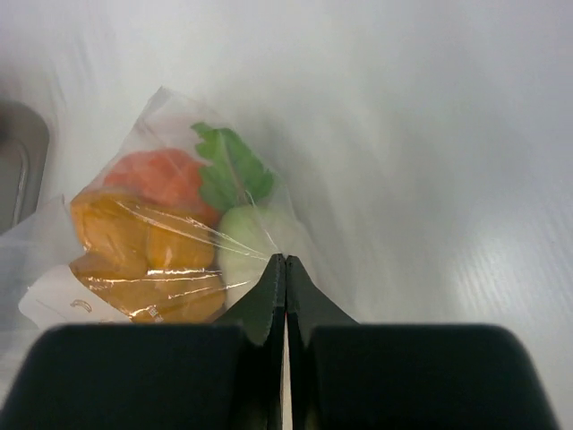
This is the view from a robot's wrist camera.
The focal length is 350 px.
Question: distance from camera to the point at 389,181? Use inches. Answer in a sentence.
Answer: That's 7.9in.

Question: For this image, determine the depth of the point at 416,341. Use inches. Tell me briefly.
Answer: Close to 1.3in.

Question: How far from the camera would you say the point at 28,48 is? Use inches. Tell me briefly.
Answer: Around 13.2in.

